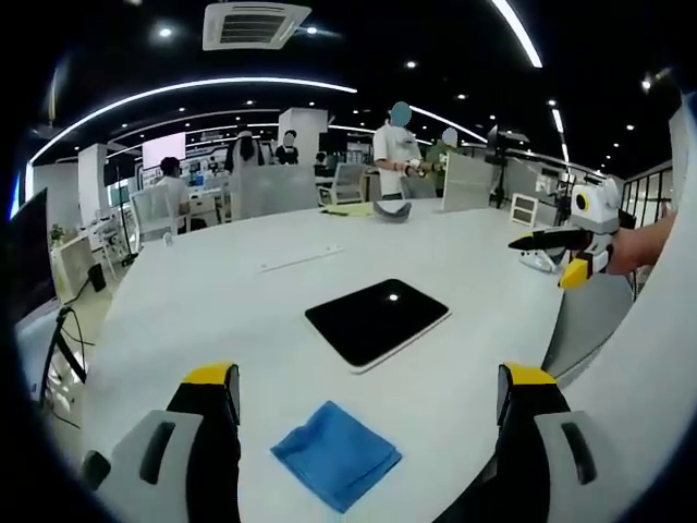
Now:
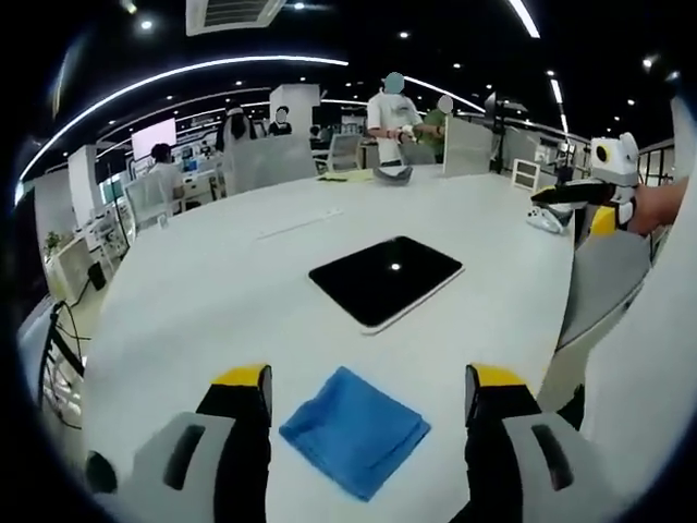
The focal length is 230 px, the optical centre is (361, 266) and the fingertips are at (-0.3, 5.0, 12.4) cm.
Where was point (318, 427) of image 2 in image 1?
[306, 450]
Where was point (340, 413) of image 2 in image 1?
[325, 439]
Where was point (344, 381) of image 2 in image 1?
[330, 413]
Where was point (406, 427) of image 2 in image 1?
[380, 456]
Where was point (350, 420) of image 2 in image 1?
[333, 445]
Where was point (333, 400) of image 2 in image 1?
[320, 428]
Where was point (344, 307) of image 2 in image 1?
[335, 347]
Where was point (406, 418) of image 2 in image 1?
[381, 448]
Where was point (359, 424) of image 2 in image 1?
[341, 450]
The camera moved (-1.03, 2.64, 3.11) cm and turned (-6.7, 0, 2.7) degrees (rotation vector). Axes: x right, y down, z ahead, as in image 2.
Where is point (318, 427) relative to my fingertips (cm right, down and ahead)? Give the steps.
Same point in image 1: (306, 450)
Lens distortion: too large to triangulate
Depth by eye ≈ 15.8 cm
Right of the camera ≈ -3.7 cm
Down from the camera ≈ 13.6 cm
From the fingertips = (right, down, depth) - fingertips = (-3.7, 13.6, 15.8) - (-0.3, 5.0, 12.4) = (-3.4, 8.6, 3.4) cm
Would closing now pinch that exact spot? no
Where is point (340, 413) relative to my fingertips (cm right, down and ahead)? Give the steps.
Same point in image 1: (325, 439)
Lens distortion: too large to triangulate
Depth by eye ≈ 16.9 cm
Right of the camera ≈ -1.8 cm
Down from the camera ≈ 12.6 cm
From the fingertips = (right, down, depth) - fingertips = (-1.8, 12.6, 16.9) - (-0.3, 5.0, 12.4) = (-1.5, 7.6, 4.5) cm
Would closing now pinch that exact spot? no
